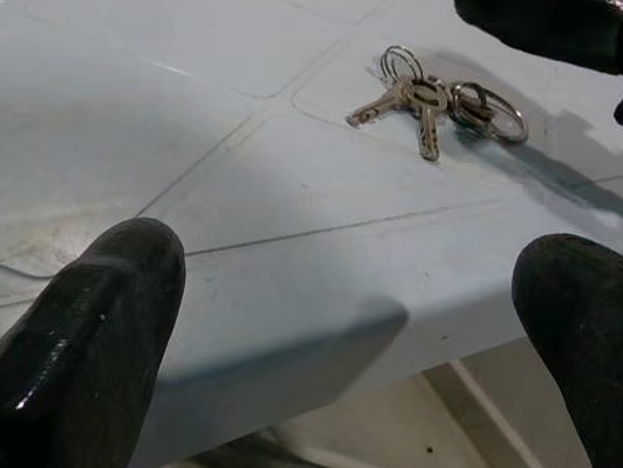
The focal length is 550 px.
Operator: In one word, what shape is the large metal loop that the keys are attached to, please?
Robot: Round
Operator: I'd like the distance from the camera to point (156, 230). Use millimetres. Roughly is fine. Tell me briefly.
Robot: About 96 mm.
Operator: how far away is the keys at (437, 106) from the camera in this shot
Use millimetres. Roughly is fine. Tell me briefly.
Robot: Looks like 234 mm.
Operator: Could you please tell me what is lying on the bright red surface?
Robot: The surface is whitish, not red; keys.
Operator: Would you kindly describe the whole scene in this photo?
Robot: A bunch of metal keys on rings lies on a pale, whitish surface marked with thin lines. Dark gripper fingers reach in from the sides of the view and cast shadows. Below the edge of the surface, a beige area is partly visible.
